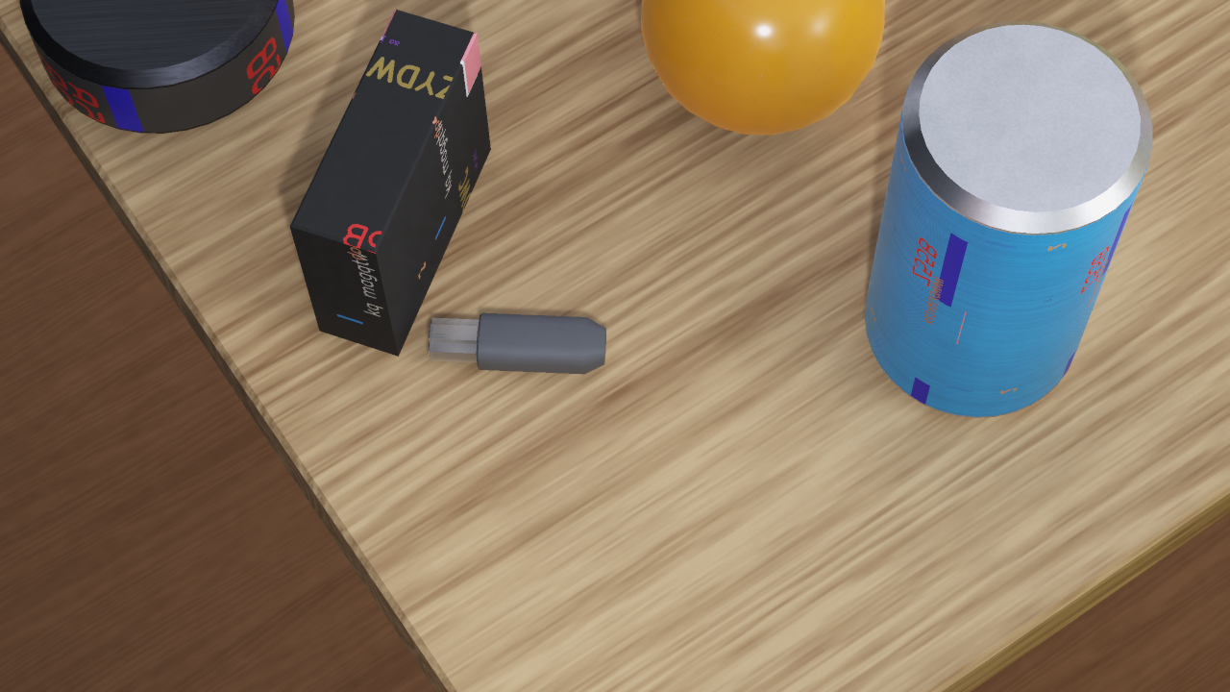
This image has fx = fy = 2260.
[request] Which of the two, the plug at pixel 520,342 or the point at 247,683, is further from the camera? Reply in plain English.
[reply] Checking the plug at pixel 520,342 against the point at 247,683, the farther from the camera turns out to be the point at 247,683.
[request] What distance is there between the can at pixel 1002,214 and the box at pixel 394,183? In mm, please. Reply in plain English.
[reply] distance from the can at pixel 1002,214 to the box at pixel 394,183 is roughly 177 millimeters
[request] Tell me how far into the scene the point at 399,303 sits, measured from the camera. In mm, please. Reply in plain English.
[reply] The z-distance from the camera to the point at 399,303 is 682 millimeters.
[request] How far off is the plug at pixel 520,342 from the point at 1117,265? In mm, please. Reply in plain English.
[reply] A straight line from the point at 1117,265 to the plug at pixel 520,342 would be 190 millimeters long.
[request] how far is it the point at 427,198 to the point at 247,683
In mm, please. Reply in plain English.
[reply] The estimated distance from the point at 247,683 to the point at 427,198 is 923 millimeters.
